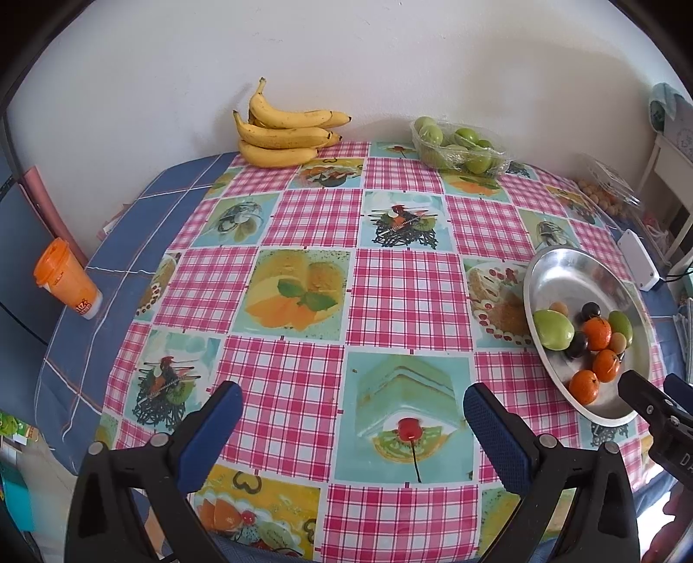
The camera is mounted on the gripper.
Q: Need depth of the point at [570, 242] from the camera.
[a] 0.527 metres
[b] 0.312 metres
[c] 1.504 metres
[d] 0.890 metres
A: [b]
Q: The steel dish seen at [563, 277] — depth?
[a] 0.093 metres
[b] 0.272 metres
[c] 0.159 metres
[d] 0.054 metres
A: [b]
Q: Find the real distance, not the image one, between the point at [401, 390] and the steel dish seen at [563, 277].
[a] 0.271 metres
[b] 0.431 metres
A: [a]
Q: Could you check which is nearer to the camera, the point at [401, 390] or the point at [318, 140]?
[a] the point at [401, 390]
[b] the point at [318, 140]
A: [a]
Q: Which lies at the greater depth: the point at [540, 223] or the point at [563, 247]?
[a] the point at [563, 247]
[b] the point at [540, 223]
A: [b]
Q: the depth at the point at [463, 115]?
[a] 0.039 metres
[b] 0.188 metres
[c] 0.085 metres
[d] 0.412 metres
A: [d]
